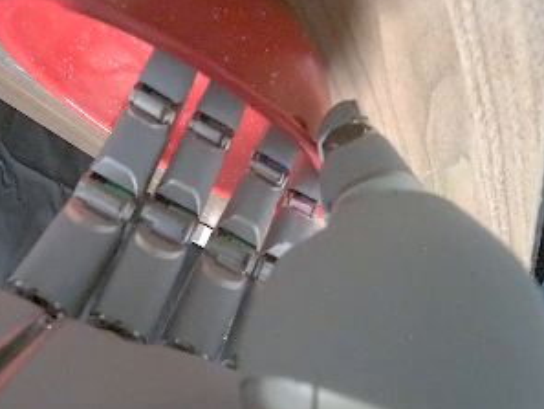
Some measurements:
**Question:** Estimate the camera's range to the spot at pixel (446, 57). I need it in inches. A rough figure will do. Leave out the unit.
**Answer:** 6

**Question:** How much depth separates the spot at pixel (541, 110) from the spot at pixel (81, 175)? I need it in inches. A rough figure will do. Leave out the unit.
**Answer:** 24

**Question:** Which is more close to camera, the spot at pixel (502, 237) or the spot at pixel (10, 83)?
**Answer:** spot at pixel (502, 237)

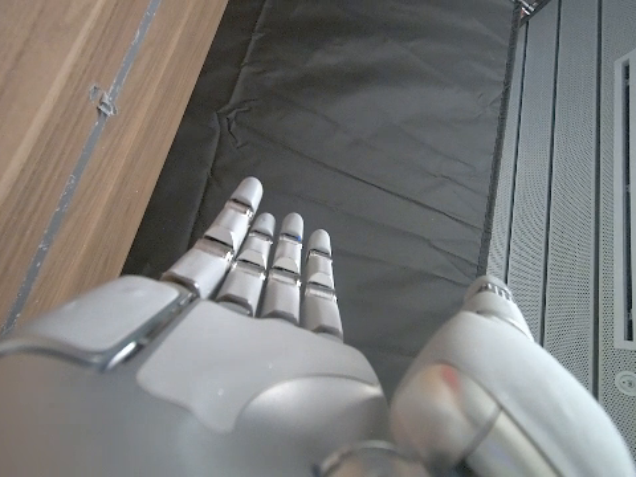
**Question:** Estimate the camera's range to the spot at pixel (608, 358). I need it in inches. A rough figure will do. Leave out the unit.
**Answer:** 42

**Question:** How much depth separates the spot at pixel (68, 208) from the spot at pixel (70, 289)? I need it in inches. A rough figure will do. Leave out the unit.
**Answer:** 2

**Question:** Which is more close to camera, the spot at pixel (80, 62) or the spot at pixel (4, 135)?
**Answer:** spot at pixel (4, 135)

